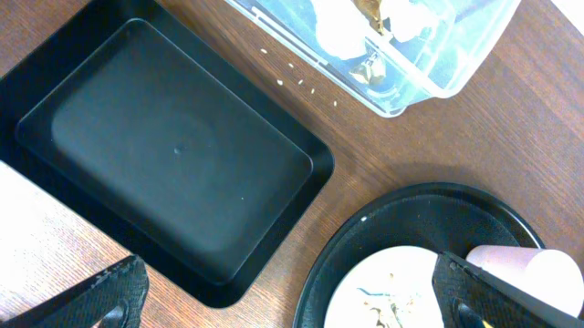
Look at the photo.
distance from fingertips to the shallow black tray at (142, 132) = 260 mm
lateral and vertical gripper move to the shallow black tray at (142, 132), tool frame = left by 151 mm and down by 30 mm
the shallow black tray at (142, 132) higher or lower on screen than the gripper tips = higher
